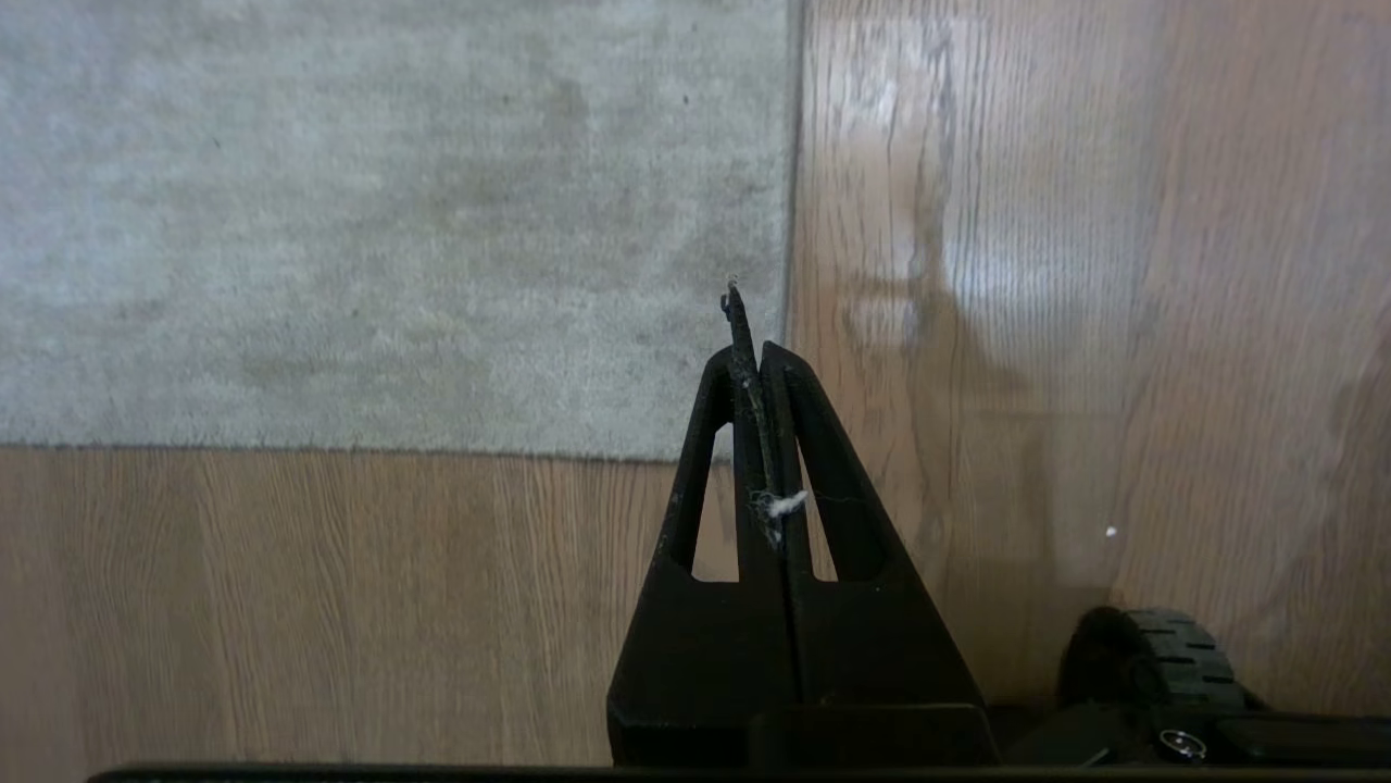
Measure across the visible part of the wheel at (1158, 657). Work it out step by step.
Physical size ~ 11.8 cm
Endpoints: (1064, 657), (1226, 657)
Apparent size = 1226 - 1064 = 162 px
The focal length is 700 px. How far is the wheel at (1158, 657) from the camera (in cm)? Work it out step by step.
Distance from the camera = focal length * physical size / apparent size = 700 * 11.8 / 162 = 51.0 cm
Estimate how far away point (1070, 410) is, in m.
0.565
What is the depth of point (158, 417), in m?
0.591
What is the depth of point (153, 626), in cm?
63.5
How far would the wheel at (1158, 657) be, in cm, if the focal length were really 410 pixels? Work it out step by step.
Distance from the camera = focal length * physical size / apparent size = 410 * 11.8 / 162 = 29.9 cm
